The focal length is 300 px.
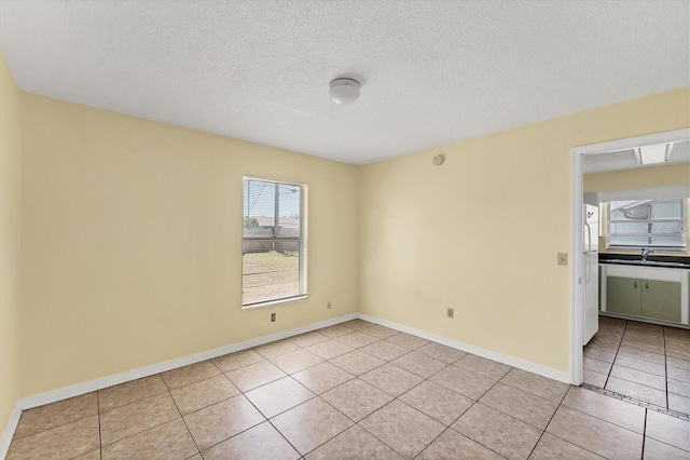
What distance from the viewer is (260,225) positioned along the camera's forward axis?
385cm

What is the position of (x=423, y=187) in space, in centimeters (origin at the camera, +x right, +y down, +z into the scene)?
(105, -57, 400)

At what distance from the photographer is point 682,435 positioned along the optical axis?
6.64ft

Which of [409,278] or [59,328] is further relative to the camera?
[409,278]

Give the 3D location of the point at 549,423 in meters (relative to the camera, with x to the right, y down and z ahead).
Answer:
(1.49, 1.41, 2.17)

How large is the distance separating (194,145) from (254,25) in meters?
1.98

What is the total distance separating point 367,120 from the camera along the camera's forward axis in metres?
2.95

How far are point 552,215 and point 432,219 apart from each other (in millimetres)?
1327

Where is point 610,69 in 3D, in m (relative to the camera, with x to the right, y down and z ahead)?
(1.79, -1.08, 2.01)

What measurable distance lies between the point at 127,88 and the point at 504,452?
3.69 metres

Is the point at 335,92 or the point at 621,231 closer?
the point at 335,92

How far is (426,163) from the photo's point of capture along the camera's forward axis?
3.96 metres

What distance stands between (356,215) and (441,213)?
4.97 ft

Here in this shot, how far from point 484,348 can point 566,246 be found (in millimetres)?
1399

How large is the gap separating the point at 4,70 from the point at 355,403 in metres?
3.38

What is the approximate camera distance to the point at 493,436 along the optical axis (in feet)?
6.68

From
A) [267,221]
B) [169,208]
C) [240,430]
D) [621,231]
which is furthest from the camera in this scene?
[621,231]

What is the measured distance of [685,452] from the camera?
1.86 metres

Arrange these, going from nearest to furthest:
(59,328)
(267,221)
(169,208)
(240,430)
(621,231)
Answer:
(240,430), (59,328), (169,208), (267,221), (621,231)

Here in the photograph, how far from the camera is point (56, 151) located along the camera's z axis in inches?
97.8

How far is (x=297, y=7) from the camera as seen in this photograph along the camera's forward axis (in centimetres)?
147

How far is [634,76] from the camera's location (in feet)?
6.86

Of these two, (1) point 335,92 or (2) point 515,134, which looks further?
(2) point 515,134
